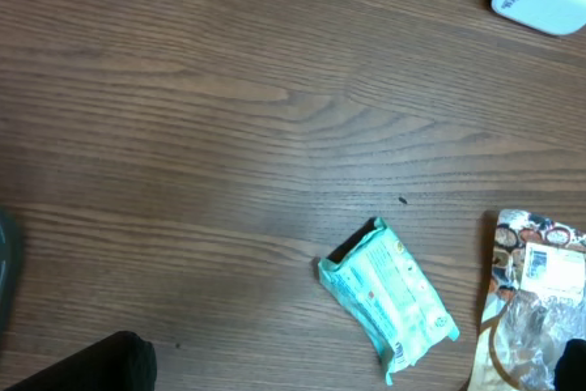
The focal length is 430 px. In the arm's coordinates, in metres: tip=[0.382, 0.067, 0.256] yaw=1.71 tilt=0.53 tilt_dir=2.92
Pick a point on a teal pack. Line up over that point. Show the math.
Teal pack: at (378, 284)
Going straight down, the gripper lands at: (287, 259)
Offset right in the image ~ 0.070 m
Offset up in the image ~ -0.018 m
Image right, in the arm's axes = (cos(yaw), sin(yaw)) = (cos(1.71), sin(1.71)) = (-0.139, 0.990)
Image up, in the arm's axes = (-sin(yaw), cos(yaw)) = (-0.990, -0.139)
Move = offset right * image right + offset up * image up = 0.070 * (-0.139, 0.990) + (-0.018) * (-0.990, -0.139) = (0.008, 0.072) m
Goal = tip + move = (0.382, 0.067) + (0.008, 0.072) = (0.390, 0.139) m
Length of the move = sqrt(0.008**2 + 0.072**2) = 0.072 m
Lined up to begin with (within 0.02 m)? 0.072 >= 0.02, so no
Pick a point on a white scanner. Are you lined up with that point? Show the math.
White scanner: at (552, 1)
Going straight down, the gripper lands at: (287, 259)
Offset right in the image ~ 0.217 m
Offset up in the image ~ 0.220 m
Image right, in the arm's axes = (cos(yaw), sin(yaw)) = (cos(1.71), sin(1.71)) = (-0.139, 0.990)
Image up, in the arm's axes = (-sin(yaw), cos(yaw)) = (-0.990, -0.139)
Move = offset right * image right + offset up * image up = 0.217 * (-0.139, 0.990) + 0.220 * (-0.990, -0.139) = (-0.248, 0.184) m
Goal = tip + move = (0.382, 0.067) + (-0.248, 0.184) = (0.134, 0.251) m
Length of the move = sqrt((-0.248)**2 + 0.184**2) = 0.309 m
Lined up (within 0.02 m)? 0.309 >= 0.02, so no
